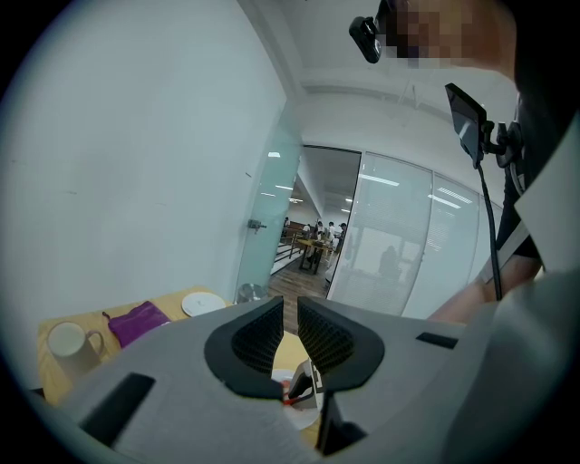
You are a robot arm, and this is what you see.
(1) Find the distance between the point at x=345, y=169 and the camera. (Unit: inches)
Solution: 90 in.
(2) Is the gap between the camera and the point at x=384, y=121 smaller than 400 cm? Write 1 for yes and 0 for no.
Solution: 1
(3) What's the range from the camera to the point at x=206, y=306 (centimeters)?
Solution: 40 cm.
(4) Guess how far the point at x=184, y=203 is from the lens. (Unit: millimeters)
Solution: 631 mm.
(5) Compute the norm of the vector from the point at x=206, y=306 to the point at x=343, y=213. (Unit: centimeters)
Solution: 302 cm.
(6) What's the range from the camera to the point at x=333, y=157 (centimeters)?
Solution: 217 cm.
